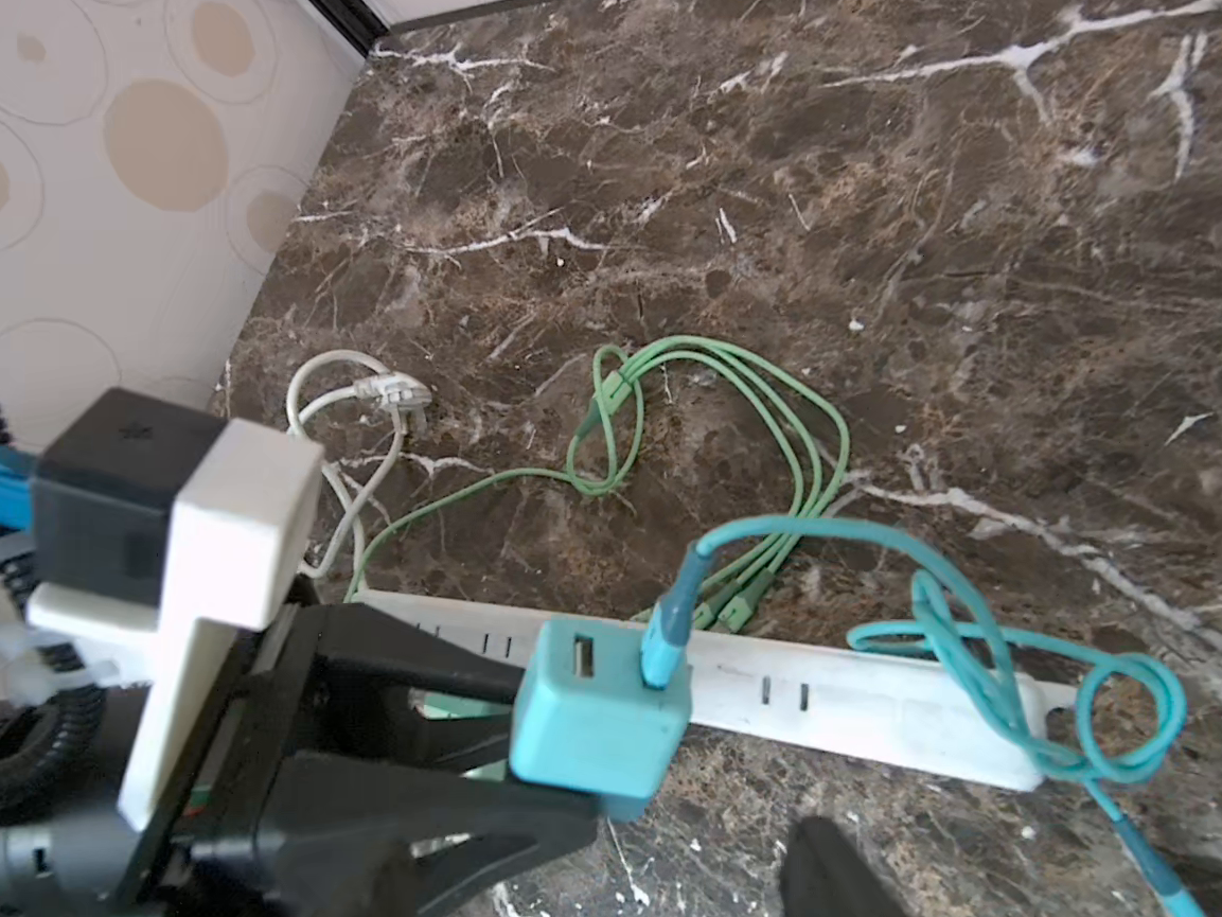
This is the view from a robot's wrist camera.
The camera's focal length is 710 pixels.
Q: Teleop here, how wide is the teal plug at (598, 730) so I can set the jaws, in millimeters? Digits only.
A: 41
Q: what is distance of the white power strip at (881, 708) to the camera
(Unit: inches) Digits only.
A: 8.7
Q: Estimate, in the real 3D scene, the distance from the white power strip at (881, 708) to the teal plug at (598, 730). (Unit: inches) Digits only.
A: 3.9
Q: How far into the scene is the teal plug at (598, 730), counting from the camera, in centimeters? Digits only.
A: 17.5
